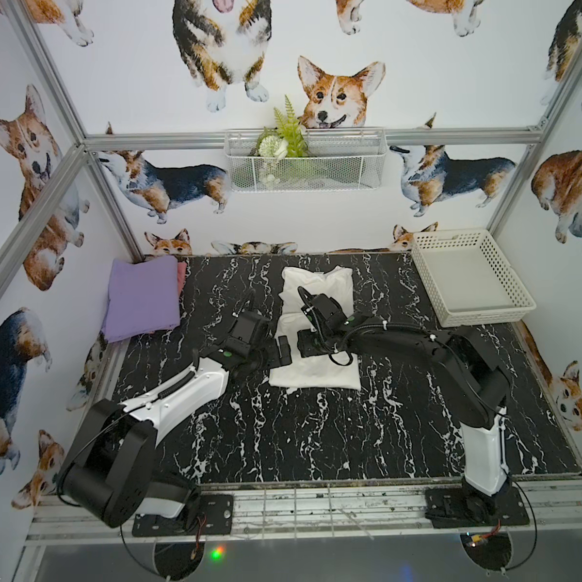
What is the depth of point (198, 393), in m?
0.552
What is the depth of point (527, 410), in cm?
89.8
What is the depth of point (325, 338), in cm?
74.7
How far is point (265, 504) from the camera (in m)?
0.770
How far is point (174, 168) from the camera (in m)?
1.020
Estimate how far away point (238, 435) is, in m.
0.861
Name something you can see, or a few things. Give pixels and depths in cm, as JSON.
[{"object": "folded purple t-shirt", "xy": [143, 298], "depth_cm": 107.1}, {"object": "folded pink t-shirt", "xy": [181, 266], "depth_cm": 118.6}, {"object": "white plastic basket", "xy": [471, 281], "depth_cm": 112.4}, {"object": "artificial green fern plant", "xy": [284, 138], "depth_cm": 83.4}]
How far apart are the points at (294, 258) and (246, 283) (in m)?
0.193
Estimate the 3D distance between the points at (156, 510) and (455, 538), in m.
0.586
